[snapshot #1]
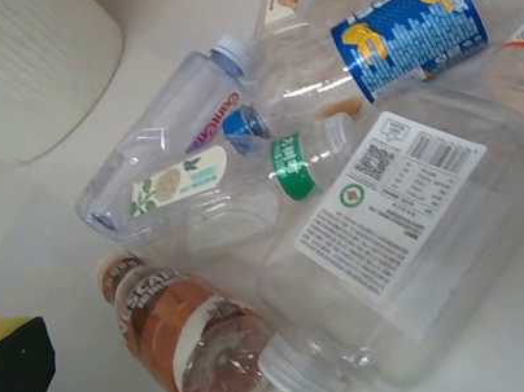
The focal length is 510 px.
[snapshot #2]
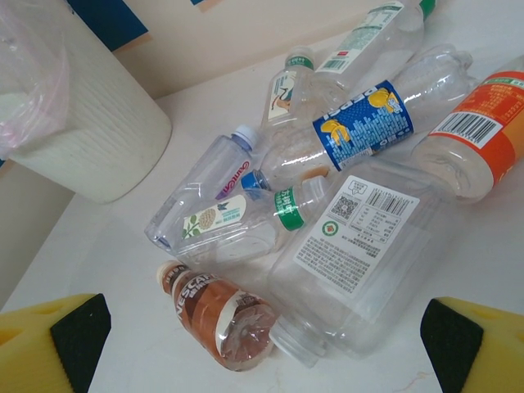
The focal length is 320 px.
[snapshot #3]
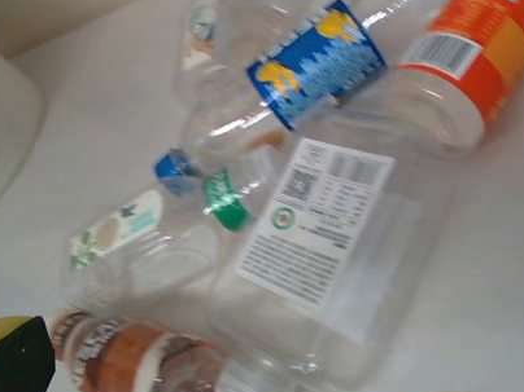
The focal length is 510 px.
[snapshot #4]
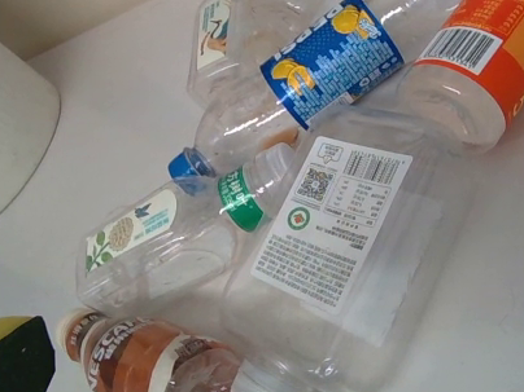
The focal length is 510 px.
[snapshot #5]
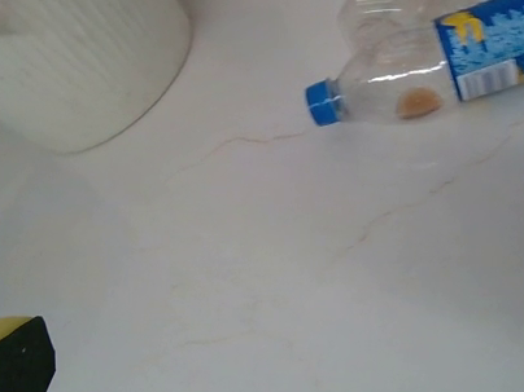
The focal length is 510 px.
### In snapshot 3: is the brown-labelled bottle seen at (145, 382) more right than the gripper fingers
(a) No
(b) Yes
a

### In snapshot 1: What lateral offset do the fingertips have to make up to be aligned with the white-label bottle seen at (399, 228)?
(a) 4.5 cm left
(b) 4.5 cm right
b

